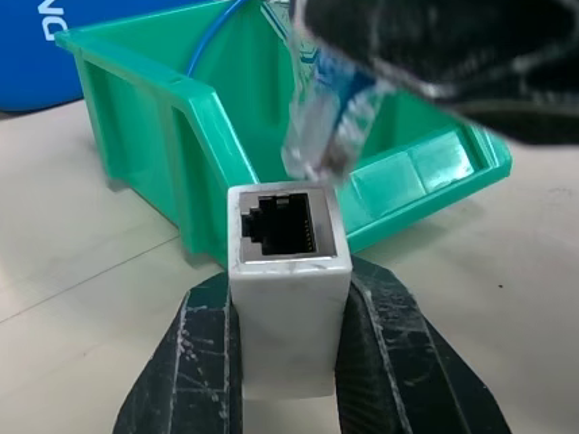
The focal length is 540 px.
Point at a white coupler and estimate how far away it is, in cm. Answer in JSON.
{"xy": [289, 283], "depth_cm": 7.7}
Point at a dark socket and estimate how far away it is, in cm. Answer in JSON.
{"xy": [286, 222], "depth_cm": 8.7}
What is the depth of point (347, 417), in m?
0.076
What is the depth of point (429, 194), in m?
0.187
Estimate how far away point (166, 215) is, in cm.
23.8
